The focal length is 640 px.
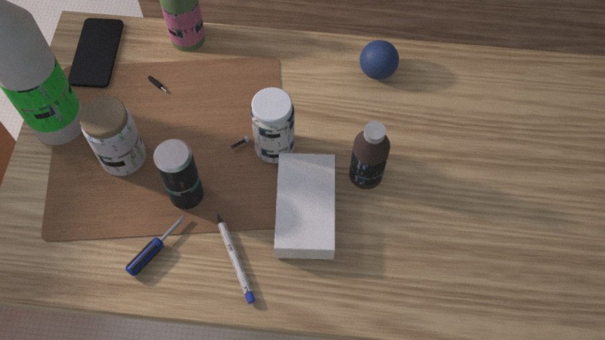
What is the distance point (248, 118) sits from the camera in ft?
3.48

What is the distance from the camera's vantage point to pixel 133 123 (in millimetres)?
943

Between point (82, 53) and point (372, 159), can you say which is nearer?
point (372, 159)

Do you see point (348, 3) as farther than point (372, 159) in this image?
Yes

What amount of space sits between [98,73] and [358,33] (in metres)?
0.77

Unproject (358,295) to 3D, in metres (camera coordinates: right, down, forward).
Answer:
(0.082, 0.182, 0.927)

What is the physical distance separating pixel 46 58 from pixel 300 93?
405 mm

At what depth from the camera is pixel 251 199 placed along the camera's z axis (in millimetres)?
992

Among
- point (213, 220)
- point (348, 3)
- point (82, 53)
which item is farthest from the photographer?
point (348, 3)

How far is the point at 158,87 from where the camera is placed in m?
1.08

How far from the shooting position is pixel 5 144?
64.02 inches

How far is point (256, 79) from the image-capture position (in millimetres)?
1096

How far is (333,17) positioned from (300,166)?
29.37 inches

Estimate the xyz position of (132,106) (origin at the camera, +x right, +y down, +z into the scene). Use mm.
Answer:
(-285, -106, 1068)

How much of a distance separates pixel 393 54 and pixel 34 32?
1.796 feet

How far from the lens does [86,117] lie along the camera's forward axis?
907 millimetres

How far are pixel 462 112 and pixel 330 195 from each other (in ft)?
0.95

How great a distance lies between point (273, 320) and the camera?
2.983 ft

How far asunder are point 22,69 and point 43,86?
51mm

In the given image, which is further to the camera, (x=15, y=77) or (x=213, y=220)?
(x=213, y=220)

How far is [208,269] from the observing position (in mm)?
943

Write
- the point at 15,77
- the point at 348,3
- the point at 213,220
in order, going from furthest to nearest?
the point at 348,3
the point at 213,220
the point at 15,77

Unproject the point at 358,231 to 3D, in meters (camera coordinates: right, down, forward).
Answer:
(0.086, 0.094, 0.972)
